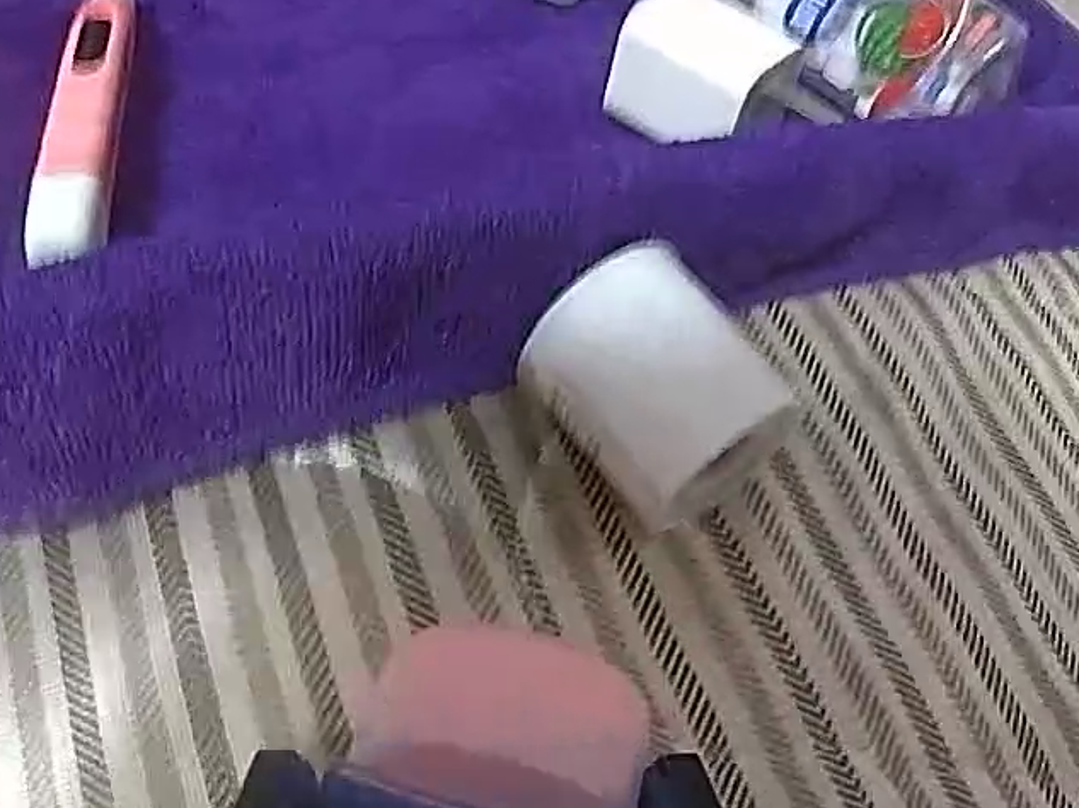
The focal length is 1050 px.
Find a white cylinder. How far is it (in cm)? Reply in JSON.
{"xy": [648, 374], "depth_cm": 13.6}
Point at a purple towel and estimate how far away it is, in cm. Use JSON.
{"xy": [374, 159], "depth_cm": 18.4}
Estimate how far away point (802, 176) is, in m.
0.152
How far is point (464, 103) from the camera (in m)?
0.196
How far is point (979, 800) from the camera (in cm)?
13.3
